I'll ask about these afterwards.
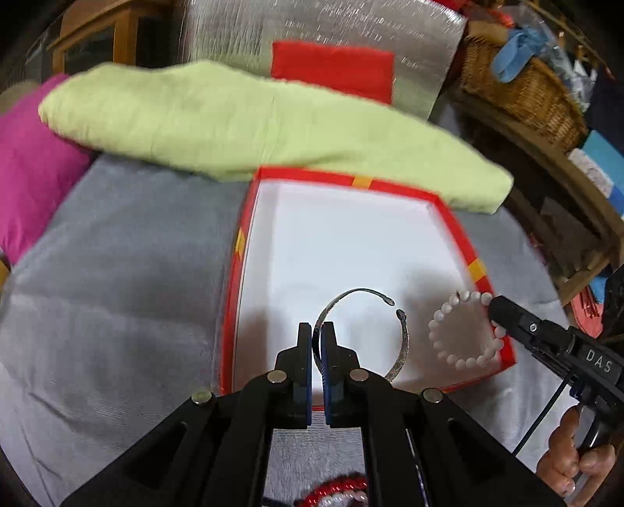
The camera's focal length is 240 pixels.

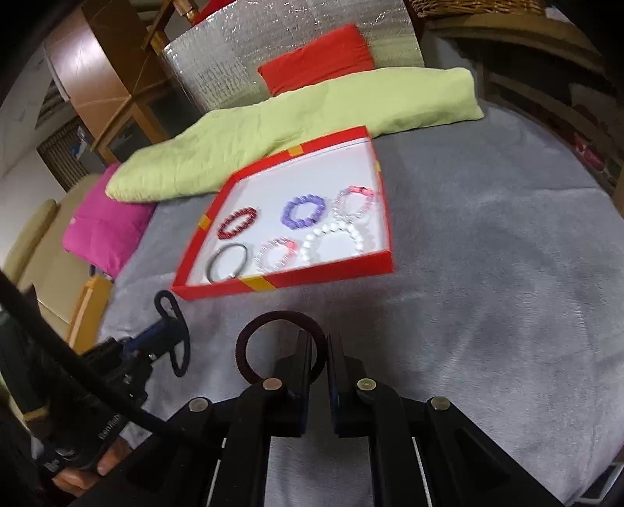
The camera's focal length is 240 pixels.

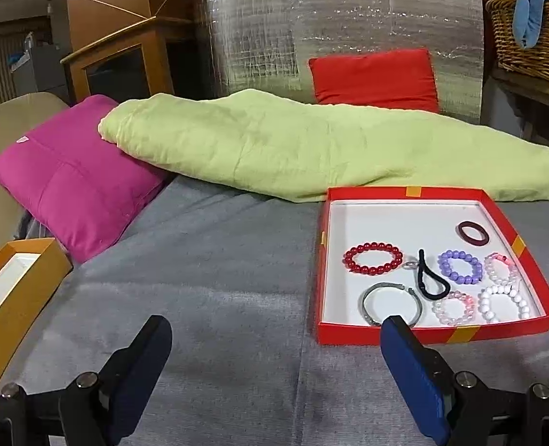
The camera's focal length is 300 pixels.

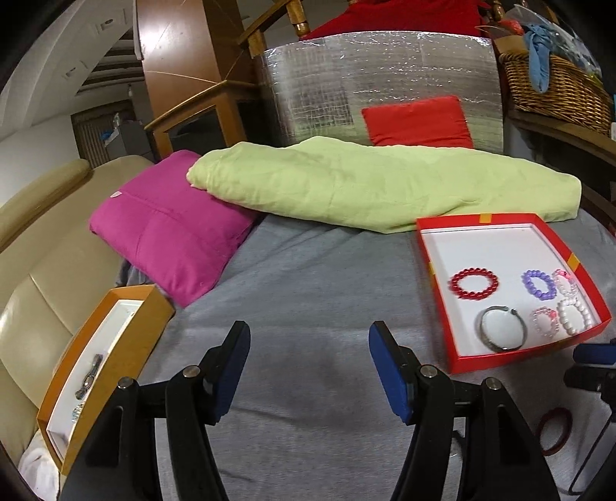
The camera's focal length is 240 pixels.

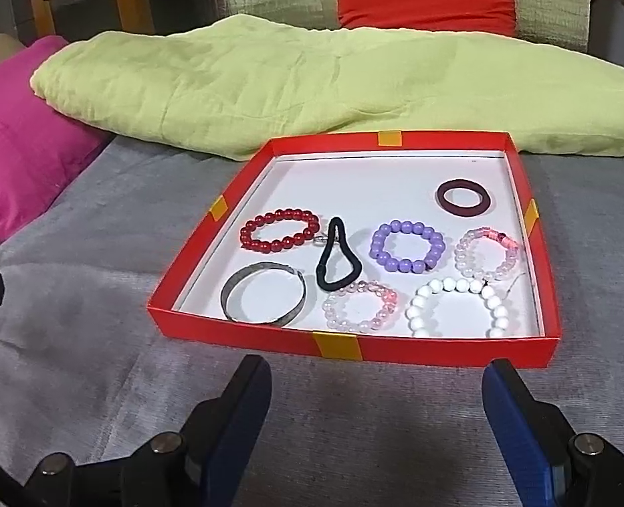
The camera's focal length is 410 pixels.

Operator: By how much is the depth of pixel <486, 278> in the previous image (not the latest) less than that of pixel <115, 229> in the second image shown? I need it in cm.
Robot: 23.0 centimeters.
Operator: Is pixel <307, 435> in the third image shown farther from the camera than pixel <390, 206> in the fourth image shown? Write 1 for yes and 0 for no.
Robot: 0
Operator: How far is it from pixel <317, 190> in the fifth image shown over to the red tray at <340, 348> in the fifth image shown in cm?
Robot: 20.0 centimeters.
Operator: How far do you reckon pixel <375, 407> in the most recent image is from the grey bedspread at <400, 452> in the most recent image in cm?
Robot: 3.1 centimeters.
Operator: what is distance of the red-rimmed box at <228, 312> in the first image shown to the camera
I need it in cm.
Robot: 16.3 centimeters.
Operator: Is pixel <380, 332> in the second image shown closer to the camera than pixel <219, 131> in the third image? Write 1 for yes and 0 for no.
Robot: 1
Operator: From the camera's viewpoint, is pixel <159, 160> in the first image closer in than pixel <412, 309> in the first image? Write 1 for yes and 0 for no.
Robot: 0
